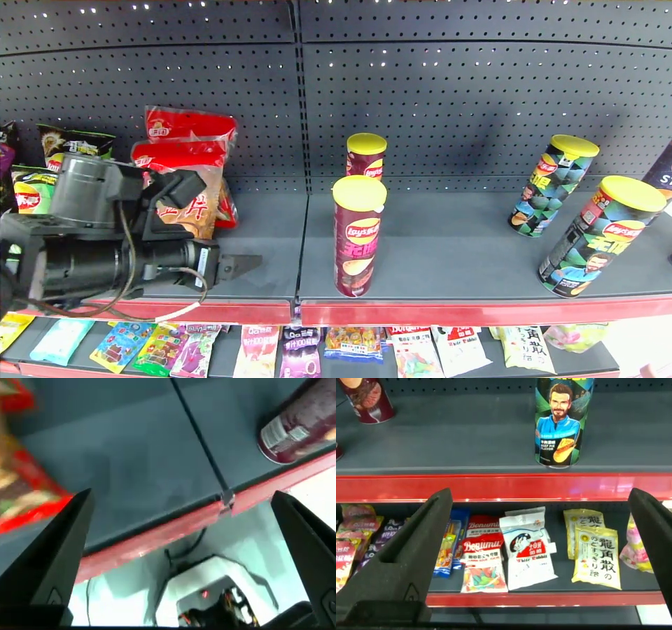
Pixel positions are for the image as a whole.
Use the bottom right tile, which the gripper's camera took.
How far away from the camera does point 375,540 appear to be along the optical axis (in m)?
0.79

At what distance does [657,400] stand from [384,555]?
59.4 centimetres

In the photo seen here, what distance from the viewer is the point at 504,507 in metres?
0.81

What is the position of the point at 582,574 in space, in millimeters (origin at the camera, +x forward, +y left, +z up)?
(629, -220, -199)

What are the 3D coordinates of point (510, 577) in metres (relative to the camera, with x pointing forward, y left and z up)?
(0.649, -0.019, -0.208)

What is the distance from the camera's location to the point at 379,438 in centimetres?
41.8

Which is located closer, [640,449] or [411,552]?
[411,552]

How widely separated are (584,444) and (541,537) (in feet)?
1.26

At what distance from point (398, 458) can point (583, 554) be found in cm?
54.5

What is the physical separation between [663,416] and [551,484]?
0.30 meters

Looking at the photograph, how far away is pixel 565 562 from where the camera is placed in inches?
26.72

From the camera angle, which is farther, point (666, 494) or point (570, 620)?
point (570, 620)

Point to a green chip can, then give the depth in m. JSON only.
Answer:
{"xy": [561, 420], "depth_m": 0.266}

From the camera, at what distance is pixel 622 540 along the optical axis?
0.71 m

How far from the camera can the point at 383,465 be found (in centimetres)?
35.3

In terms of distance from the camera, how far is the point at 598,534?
70.8 cm

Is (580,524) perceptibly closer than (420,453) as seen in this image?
No

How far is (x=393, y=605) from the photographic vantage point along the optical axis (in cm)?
6.5
